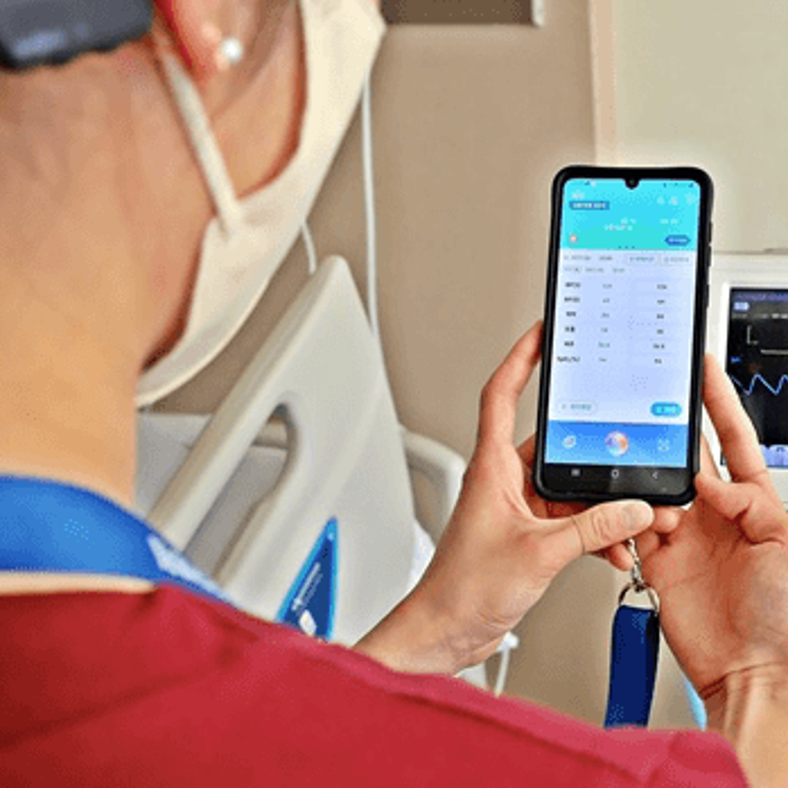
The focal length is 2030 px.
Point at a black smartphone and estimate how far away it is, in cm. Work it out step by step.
Pixel: (622, 333)
Edges: (613, 495), (635, 170)
Apparent size = sqrt((635 - 613)**2 + (495 - 170)**2) = 326 px
Actual size ~ 16.5 cm
Distance = focal length * actual size / apparent size = 2030 * 16.5 / 326 = 102.7 cm
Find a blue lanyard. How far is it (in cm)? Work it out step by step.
Pixel: (633, 653)
Edges: (628, 723), (631, 538)
Apparent size = sqrt((631 - 628)**2 + (723 - 538)**2) = 185 px
Actual size ~ 9.0 cm
Distance = focal length * actual size / apparent size = 2030 * 9.0 / 185 = 98.8 cm
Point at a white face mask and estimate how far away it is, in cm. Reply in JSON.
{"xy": [285, 193], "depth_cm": 76.5}
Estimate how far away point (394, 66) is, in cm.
146.3
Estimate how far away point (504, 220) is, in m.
1.481
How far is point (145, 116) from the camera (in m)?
0.716
